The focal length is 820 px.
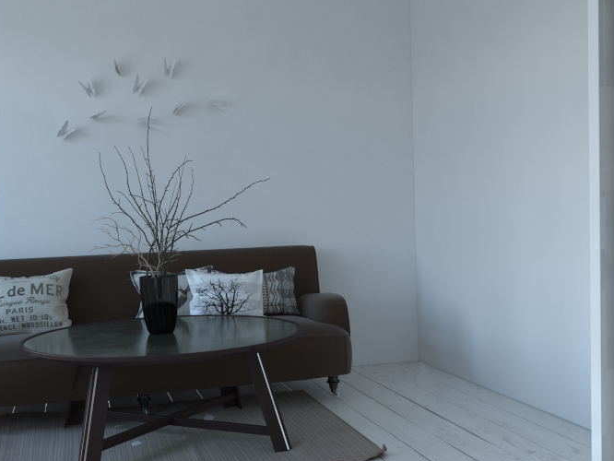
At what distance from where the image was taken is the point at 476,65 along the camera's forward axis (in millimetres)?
4669

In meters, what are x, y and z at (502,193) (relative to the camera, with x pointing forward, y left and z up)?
(4.42, -1.05, 0.20)

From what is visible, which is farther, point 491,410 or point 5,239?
point 5,239

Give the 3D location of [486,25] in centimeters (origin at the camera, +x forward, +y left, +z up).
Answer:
(455, -97, 111)

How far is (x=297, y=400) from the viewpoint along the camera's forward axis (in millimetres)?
4480

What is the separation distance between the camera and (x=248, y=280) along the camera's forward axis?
15.4 ft

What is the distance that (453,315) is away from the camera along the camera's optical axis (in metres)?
5.04

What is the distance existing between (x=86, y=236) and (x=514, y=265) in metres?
2.52

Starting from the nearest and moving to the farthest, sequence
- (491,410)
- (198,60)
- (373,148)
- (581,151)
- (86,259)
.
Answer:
(581,151) < (491,410) < (86,259) < (198,60) < (373,148)

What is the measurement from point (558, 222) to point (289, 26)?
89.2 inches

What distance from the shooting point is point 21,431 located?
156 inches

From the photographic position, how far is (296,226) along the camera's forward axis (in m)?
5.32

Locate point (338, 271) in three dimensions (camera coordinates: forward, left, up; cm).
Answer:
(540, -21, -27)

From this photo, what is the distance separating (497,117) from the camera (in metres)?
4.46

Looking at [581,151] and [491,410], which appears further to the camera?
[491,410]

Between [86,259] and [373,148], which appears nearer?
[86,259]

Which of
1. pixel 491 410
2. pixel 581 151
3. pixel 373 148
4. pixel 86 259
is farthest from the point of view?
pixel 373 148

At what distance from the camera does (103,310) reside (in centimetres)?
469

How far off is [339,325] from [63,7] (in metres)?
2.49

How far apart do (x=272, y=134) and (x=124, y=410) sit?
1.98 meters

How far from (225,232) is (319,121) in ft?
3.12

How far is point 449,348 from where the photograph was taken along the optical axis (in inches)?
201

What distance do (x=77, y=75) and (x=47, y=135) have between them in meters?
0.41
